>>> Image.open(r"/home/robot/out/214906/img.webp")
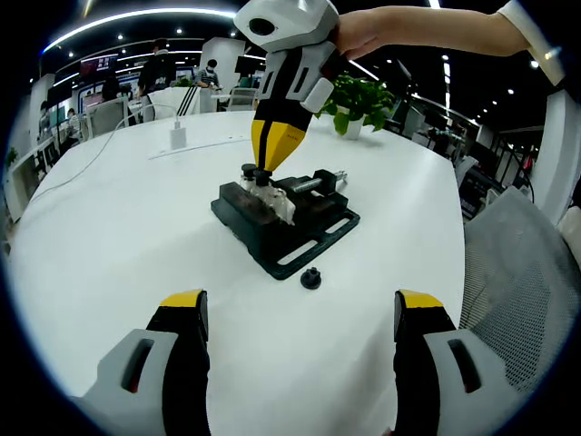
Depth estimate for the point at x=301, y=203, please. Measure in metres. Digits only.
0.191

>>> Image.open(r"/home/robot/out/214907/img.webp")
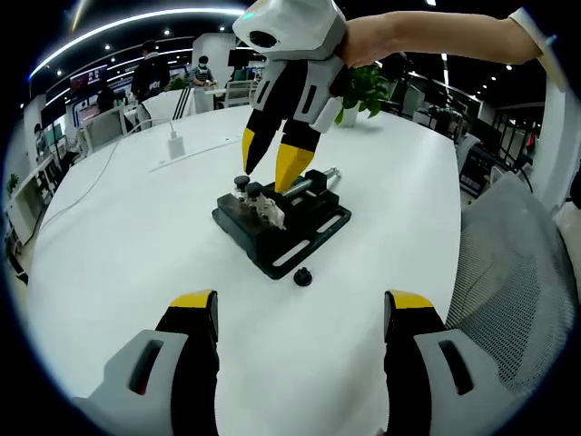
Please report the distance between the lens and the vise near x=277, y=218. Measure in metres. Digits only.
0.199

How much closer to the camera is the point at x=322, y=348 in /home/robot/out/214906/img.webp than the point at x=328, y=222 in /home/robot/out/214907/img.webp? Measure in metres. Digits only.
0.148

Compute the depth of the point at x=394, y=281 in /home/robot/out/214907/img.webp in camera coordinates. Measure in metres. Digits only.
0.193

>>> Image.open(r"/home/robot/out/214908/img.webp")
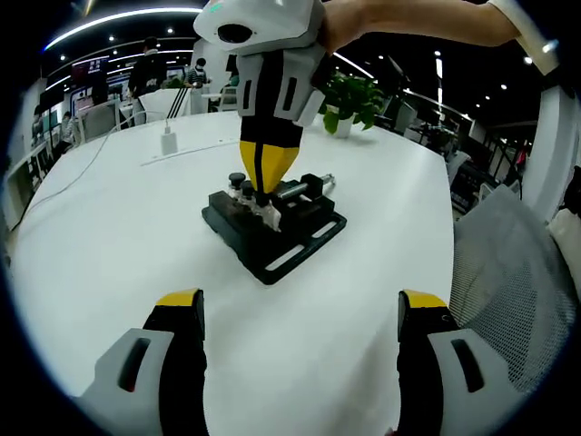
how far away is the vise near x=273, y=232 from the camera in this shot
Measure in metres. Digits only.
0.189

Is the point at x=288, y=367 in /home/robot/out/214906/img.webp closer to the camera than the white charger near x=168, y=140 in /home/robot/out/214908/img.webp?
yes

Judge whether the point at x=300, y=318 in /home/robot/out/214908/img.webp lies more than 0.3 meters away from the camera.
no

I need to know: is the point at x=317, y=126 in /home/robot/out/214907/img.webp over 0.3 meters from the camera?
no

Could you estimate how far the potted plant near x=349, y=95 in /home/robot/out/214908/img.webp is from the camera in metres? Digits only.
0.634

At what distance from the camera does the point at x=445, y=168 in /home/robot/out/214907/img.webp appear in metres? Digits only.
0.540

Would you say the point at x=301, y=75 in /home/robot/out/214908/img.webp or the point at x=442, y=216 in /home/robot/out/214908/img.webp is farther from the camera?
point at x=442, y=216 in /home/robot/out/214908/img.webp

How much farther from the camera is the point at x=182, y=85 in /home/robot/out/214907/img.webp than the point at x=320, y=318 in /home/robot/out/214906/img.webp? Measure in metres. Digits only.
2.244

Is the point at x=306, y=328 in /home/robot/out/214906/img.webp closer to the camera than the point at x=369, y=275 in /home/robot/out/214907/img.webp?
yes

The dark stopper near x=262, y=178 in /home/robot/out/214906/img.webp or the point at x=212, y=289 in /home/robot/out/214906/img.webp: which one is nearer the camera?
point at x=212, y=289 in /home/robot/out/214906/img.webp

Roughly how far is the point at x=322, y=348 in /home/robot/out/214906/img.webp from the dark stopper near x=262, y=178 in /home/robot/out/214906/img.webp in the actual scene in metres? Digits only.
0.154

